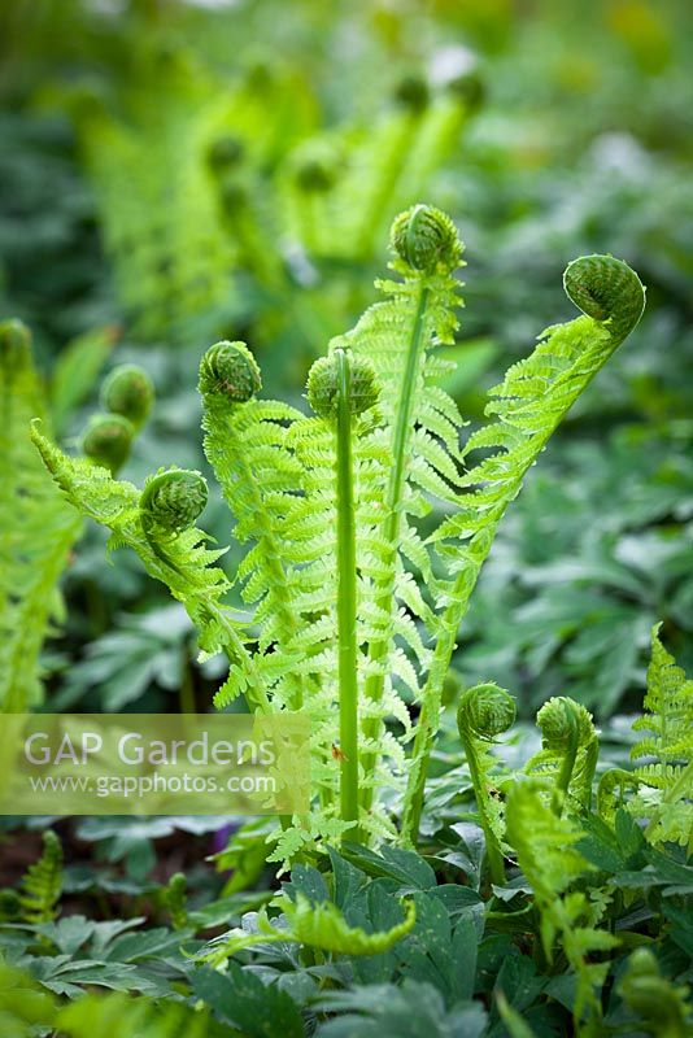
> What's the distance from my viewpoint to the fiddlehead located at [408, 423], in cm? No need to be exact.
around 83 cm
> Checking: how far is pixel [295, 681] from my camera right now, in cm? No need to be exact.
around 83 cm
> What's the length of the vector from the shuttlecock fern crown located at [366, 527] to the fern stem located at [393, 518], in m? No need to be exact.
around 0.02 m
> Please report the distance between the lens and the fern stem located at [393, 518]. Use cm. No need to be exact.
around 84 cm
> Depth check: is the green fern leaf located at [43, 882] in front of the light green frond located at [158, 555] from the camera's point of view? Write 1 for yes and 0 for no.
0
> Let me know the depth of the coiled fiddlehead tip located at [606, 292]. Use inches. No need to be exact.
around 30 in
